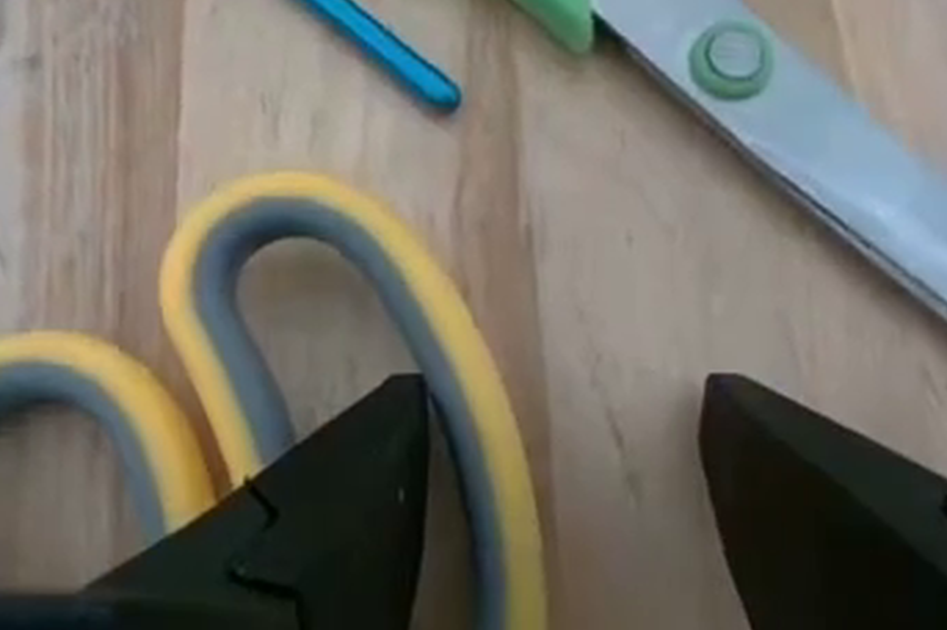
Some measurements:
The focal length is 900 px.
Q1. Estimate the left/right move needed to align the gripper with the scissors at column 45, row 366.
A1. My estimate is 2.3 in left.

